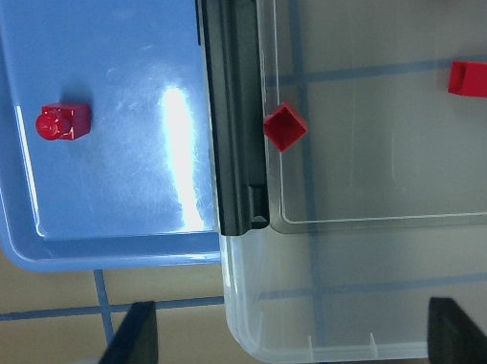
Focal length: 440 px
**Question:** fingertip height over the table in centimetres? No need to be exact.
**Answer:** approx. 30 cm

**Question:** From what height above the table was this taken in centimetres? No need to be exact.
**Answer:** approx. 44 cm

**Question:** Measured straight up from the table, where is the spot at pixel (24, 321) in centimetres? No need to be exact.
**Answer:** approx. 0 cm

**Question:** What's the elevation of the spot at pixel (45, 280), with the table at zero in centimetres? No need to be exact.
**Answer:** approx. 0 cm

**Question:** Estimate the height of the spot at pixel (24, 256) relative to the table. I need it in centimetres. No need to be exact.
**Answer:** approx. 3 cm

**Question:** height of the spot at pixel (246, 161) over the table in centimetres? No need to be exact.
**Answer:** approx. 17 cm

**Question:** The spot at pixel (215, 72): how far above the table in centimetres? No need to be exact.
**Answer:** approx. 17 cm

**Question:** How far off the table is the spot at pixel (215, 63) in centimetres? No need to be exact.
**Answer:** approx. 17 cm

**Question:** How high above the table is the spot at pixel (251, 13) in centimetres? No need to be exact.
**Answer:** approx. 17 cm

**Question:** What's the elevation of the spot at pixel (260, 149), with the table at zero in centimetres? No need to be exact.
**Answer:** approx. 17 cm

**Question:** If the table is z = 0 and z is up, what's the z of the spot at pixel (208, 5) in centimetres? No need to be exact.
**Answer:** approx. 17 cm

